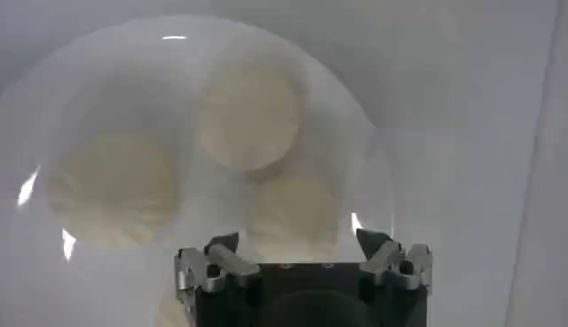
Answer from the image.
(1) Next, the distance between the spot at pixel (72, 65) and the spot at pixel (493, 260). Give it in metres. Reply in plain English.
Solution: 0.421m or so.
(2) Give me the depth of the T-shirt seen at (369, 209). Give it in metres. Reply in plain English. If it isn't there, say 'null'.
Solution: null
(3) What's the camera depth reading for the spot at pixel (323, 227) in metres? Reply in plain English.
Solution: Somewhere near 0.249m.
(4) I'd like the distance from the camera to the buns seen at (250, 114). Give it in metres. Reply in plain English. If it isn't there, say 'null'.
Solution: 0.227m.
